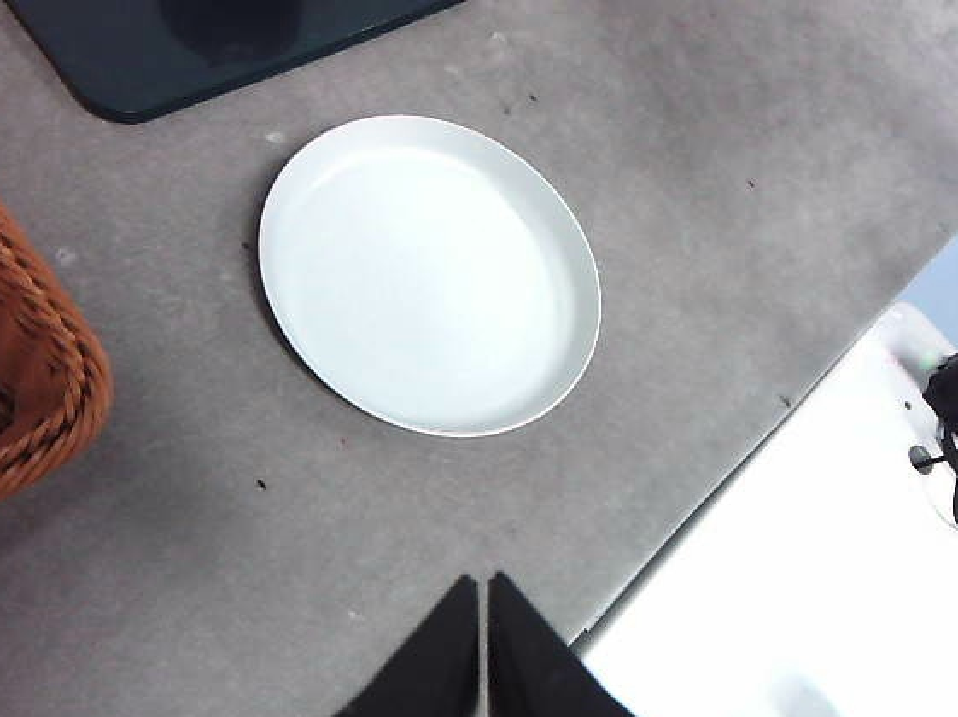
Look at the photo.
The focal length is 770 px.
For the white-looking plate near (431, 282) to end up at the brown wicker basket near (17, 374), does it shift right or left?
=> left
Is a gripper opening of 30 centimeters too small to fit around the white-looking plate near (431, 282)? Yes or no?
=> no
